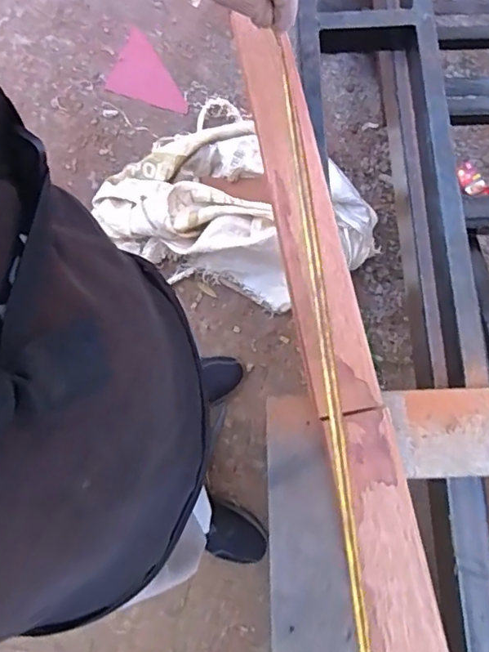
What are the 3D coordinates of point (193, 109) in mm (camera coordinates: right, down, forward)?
(-135, -610, 1424)

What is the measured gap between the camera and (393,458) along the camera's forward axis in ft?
1.765

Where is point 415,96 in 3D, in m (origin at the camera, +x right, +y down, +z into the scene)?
(0.246, -0.334, 0.717)

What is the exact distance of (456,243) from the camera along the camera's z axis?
2.128ft

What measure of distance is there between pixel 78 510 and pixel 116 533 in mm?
47

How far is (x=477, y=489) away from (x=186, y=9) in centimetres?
143.8

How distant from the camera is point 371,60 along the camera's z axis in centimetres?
136.3

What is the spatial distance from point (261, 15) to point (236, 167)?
2.563 ft

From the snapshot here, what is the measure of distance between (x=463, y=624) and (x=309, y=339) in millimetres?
366

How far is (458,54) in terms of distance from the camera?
1.417 meters

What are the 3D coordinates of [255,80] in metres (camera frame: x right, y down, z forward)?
(0.014, -0.306, 0.624)

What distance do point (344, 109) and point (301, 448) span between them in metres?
1.096

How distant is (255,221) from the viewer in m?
1.267

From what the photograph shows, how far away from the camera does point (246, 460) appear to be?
130.9 cm

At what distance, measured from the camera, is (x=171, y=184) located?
50.47 inches

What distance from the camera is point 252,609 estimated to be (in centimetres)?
126.3

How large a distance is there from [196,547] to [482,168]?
116.0 centimetres

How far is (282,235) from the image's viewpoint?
1.936 feet
